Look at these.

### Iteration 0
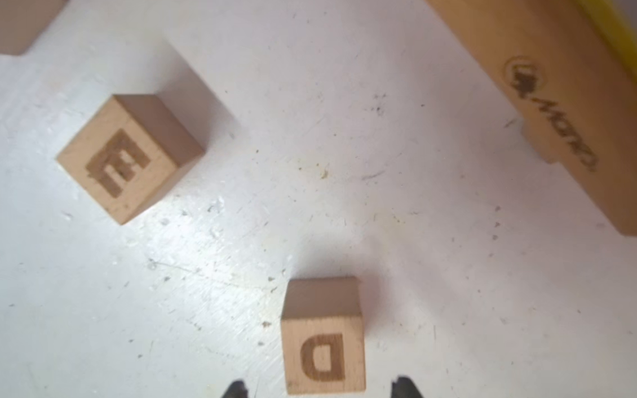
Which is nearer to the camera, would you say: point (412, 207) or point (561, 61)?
point (561, 61)
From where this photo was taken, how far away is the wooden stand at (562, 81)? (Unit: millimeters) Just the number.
95
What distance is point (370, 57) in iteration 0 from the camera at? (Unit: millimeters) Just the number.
144
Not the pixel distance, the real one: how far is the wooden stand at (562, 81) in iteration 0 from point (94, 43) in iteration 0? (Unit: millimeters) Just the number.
161

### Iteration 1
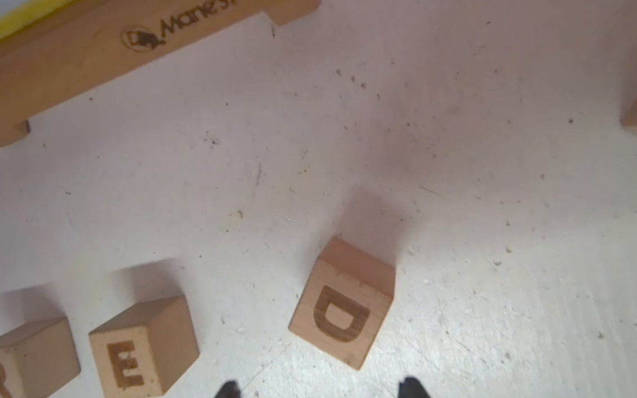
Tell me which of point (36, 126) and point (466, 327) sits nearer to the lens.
point (466, 327)
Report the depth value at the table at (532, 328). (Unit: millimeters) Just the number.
155
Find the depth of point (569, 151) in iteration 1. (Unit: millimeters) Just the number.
143
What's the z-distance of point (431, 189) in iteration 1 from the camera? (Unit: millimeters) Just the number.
158
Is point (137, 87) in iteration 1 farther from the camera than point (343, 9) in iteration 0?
yes
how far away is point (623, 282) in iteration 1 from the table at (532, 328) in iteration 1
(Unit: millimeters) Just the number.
37
